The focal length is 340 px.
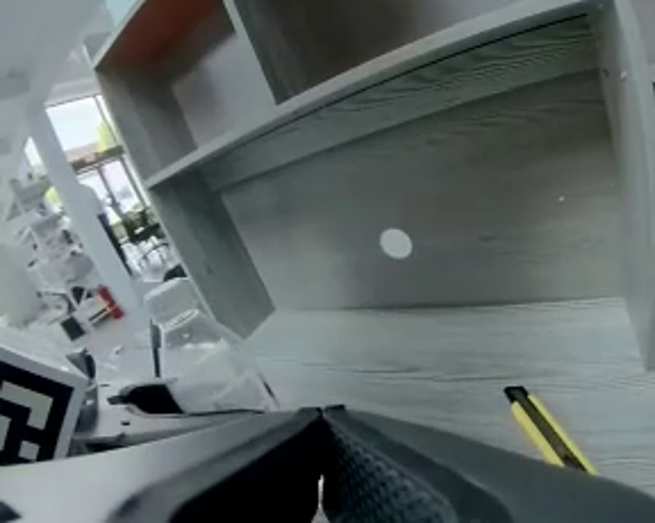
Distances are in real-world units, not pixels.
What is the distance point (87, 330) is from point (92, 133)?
230.9cm

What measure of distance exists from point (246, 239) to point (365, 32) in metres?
0.424

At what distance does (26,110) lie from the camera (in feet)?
8.765

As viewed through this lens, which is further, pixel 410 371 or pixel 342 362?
pixel 342 362

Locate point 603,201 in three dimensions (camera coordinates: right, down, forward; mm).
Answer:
(315, -64, 325)

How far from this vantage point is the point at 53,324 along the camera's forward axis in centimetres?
348.5

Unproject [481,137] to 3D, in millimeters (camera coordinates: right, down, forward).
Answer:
(179, -142, 363)

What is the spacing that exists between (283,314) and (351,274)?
0.196m

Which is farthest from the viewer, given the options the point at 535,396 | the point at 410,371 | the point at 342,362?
the point at 342,362

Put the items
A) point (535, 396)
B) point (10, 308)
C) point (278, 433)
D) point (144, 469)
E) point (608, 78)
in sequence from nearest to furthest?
point (144, 469) → point (278, 433) → point (608, 78) → point (535, 396) → point (10, 308)

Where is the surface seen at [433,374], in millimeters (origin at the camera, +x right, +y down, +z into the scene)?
(127, 137, 399)

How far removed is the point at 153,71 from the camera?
51.7cm

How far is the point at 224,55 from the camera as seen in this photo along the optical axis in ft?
1.535

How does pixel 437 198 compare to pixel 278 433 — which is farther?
pixel 437 198

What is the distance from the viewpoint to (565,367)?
12.55 inches

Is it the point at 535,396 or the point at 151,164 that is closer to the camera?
the point at 535,396

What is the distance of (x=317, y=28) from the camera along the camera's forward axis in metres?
0.383

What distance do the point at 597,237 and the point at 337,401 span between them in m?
0.375

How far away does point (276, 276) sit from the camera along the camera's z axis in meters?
0.662

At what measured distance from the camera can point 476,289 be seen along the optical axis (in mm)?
467

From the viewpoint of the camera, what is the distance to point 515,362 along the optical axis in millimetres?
357

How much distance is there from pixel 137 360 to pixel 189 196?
2366 mm

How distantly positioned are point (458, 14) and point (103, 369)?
3.142 metres
